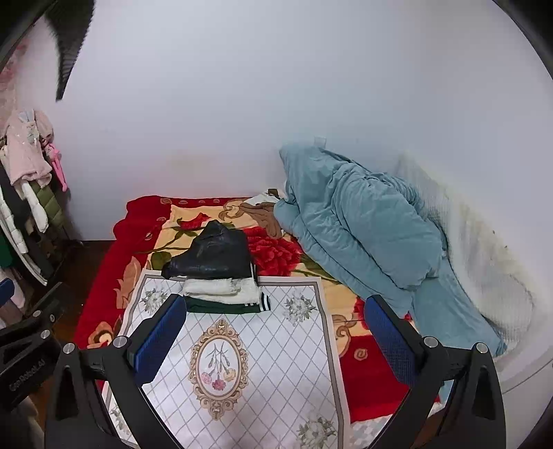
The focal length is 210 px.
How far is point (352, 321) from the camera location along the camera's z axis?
2.660ft

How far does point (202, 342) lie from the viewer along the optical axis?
0.687 meters

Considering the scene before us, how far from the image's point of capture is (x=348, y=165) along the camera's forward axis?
109.6 centimetres

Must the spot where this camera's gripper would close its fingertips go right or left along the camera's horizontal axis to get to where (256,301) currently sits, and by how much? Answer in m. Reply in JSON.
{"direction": "left", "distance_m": 0.070}

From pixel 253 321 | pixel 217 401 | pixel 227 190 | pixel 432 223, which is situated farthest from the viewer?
pixel 227 190

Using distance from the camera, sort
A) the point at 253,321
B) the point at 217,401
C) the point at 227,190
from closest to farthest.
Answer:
the point at 217,401
the point at 253,321
the point at 227,190

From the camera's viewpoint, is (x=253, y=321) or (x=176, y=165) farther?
(x=176, y=165)

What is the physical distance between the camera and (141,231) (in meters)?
1.110

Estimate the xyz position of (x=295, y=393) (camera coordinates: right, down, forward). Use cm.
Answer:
(7.1, 53.8, 57.1)

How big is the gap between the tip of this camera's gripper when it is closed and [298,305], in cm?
78.5

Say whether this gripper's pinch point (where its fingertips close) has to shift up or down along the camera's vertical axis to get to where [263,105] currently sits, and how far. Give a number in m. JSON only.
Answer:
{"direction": "up", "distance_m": 0.795}

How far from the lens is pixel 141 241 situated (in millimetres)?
1052

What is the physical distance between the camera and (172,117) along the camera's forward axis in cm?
105.4

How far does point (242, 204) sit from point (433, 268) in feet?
3.890

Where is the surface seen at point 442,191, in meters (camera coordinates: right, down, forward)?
(1.051, -0.267, 1.012)

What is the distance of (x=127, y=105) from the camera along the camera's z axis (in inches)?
36.21

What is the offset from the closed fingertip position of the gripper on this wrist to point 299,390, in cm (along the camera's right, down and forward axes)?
(8.2, 49.5, 45.1)

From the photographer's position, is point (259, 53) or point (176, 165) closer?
point (259, 53)

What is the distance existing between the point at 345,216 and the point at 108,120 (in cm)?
159.0

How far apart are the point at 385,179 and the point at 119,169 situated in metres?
1.732

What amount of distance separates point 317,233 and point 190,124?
3.237 ft

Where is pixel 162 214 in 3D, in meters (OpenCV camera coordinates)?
(-0.732, -0.130, 1.261)

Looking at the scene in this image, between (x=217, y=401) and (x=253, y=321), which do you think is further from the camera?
(x=253, y=321)

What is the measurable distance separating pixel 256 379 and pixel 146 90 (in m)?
1.569

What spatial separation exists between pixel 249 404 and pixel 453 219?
1.344 meters

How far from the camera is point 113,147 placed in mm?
1073

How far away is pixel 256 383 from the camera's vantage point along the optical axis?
592mm
